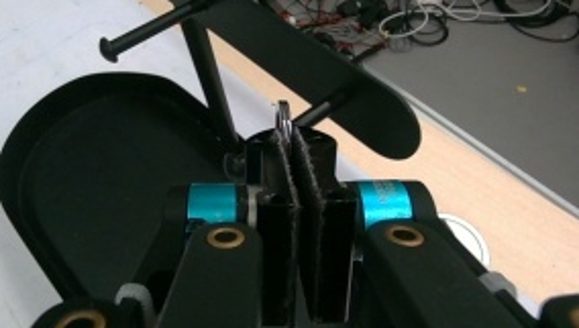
Point to a rack.
=> (257, 19)
Distance of the point at (465, 76) relative to the point at (331, 31)? (Unit: centimetres)
=> 42cm
From this vantage point, how far off is the point at (184, 74)? (Unit: centimetres)
=> 38cm
